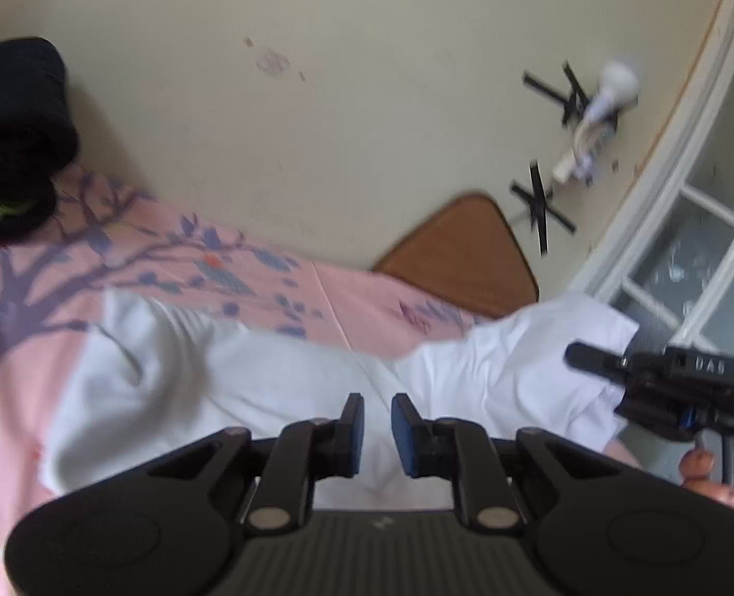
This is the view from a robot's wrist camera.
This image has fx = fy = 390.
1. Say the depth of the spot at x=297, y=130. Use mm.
430
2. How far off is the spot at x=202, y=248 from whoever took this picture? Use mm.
386
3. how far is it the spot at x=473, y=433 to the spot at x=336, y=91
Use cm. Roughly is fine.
43
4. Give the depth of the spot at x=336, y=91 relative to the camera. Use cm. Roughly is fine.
42
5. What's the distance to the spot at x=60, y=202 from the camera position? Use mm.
293
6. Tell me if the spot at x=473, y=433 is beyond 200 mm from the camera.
Nope.
